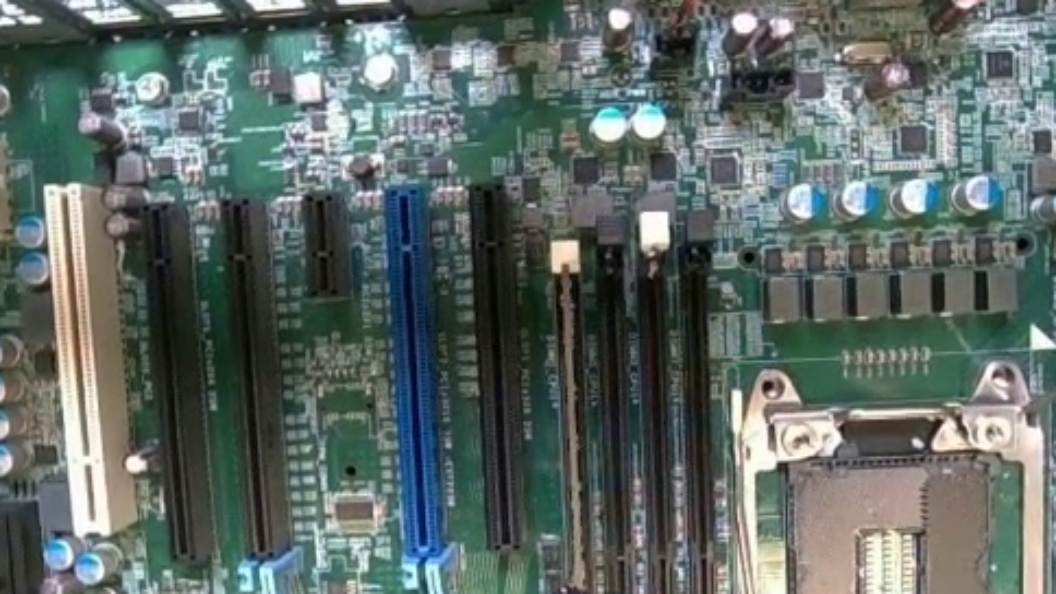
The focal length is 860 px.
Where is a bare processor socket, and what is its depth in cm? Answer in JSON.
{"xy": [893, 555], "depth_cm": 21.4}
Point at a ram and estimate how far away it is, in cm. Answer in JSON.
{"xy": [570, 413], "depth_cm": 21.3}
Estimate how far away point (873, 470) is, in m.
0.21
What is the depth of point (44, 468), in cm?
22.4
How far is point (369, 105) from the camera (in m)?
0.21
